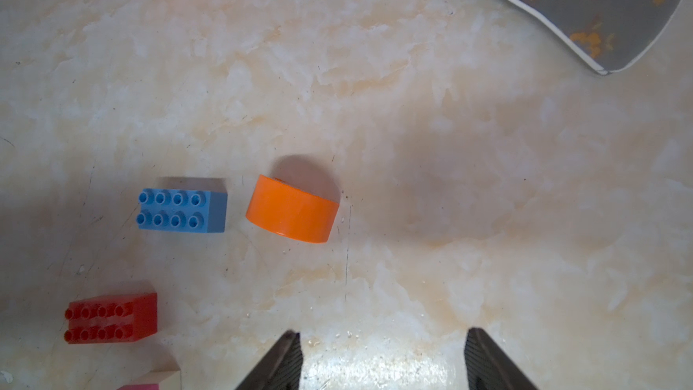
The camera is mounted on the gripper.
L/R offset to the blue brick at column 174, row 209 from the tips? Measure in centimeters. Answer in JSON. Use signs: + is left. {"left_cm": 17.0}
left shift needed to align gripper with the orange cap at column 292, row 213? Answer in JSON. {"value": true}
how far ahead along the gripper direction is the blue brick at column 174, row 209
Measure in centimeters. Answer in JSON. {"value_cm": 12.6}
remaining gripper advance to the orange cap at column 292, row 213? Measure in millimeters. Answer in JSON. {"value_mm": 99}
